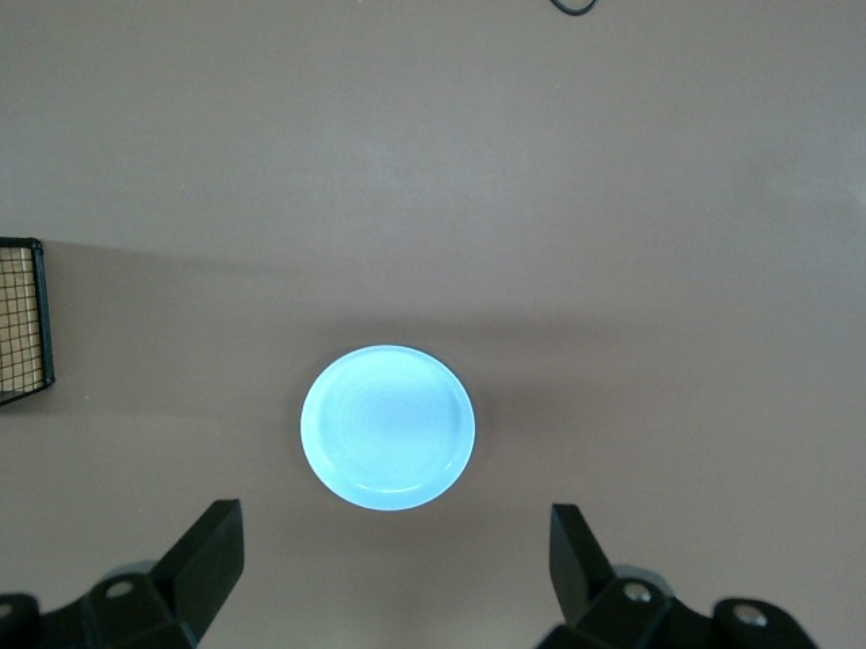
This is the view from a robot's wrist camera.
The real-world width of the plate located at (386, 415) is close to 7.3in.
